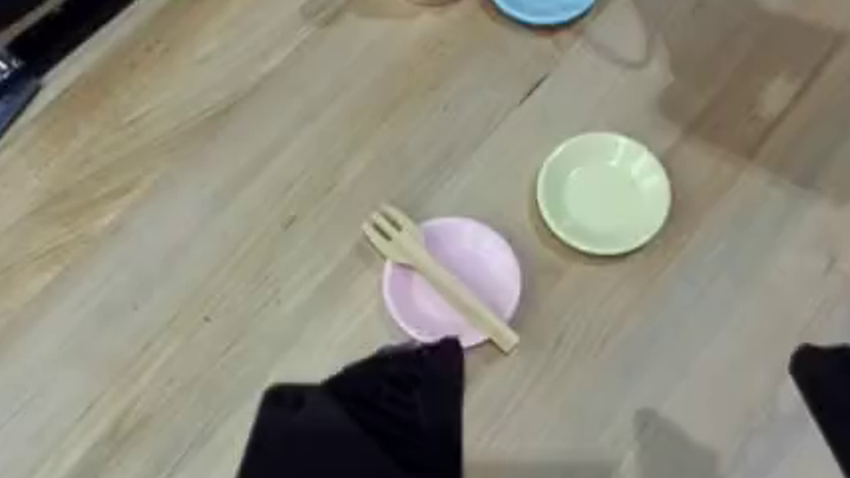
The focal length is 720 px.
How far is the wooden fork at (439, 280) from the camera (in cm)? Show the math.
Physical span ~ 11.4 cm
Edge pixels: (373, 214), (511, 352)
Apparent span = sqrt((511 - 373)**2 + (352 - 214)**2) = 195 px
Depth = focal length * physical span / apparent span = 720 * 11.4 / 195 = 42.1 cm
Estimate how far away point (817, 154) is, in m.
0.45
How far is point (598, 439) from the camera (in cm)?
40.0
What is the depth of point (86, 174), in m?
0.44
